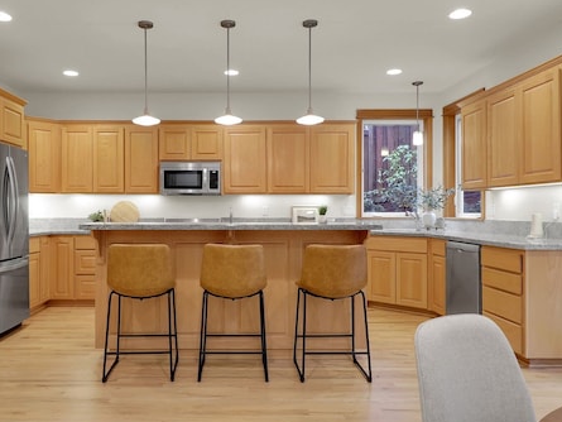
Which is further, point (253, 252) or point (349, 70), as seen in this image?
point (349, 70)

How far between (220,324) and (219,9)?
96.9 inches

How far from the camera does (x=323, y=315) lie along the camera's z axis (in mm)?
3680

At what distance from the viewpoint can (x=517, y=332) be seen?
145 inches

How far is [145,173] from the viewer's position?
19.4 feet

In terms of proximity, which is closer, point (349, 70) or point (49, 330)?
point (49, 330)

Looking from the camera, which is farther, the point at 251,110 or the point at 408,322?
the point at 251,110

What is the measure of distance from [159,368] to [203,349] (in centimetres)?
37

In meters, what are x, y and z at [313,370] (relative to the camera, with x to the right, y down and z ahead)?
(0.23, 1.16, 3.42)

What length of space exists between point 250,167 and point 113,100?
2.09 metres

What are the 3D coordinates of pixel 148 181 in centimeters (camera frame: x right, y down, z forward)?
(-171, -38, 591)

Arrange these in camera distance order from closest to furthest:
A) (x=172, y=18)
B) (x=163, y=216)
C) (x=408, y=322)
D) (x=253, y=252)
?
(x=253, y=252) → (x=172, y=18) → (x=408, y=322) → (x=163, y=216)

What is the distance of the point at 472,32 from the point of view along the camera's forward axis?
4.44 metres

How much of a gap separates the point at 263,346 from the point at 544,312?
2064 mm

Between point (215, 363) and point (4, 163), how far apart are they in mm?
2601

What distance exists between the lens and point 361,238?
3599 millimetres

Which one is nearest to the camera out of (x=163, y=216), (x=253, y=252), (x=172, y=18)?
(x=253, y=252)

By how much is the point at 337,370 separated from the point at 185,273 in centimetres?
134

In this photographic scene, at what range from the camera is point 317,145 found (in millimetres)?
6097

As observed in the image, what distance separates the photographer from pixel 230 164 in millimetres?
6026

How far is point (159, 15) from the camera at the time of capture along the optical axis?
380 centimetres

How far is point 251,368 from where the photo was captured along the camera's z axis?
3438mm

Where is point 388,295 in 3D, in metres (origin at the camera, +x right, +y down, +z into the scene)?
(1.25, 1.00, 5.71)
